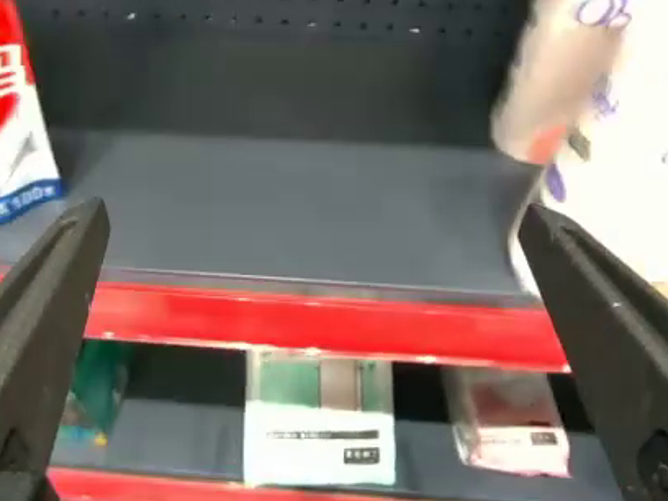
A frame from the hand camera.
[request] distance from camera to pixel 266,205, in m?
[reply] About 0.354 metres.
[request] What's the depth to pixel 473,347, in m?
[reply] About 0.333 metres.
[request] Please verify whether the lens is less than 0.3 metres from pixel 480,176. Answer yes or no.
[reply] No.
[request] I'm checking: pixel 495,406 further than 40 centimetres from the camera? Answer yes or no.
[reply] Yes.
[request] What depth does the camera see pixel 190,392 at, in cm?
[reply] About 65.6 centimetres.
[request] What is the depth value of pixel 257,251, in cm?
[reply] About 32.6 centimetres.
